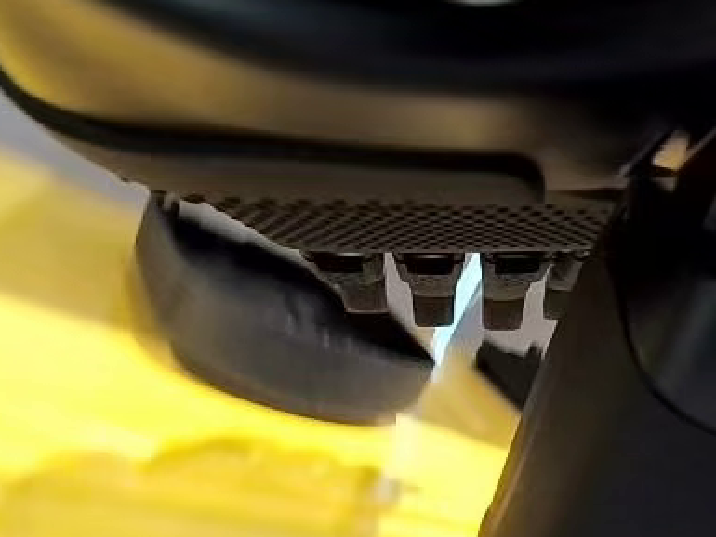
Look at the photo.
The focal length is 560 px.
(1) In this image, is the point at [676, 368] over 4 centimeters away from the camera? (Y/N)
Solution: Y
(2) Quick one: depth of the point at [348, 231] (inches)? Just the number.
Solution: 4
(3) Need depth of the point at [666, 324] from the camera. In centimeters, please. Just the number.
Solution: 5
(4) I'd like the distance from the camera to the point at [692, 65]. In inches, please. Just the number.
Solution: 2
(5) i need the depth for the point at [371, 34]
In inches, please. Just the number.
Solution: 2
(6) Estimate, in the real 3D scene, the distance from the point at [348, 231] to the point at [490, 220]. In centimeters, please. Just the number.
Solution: 3
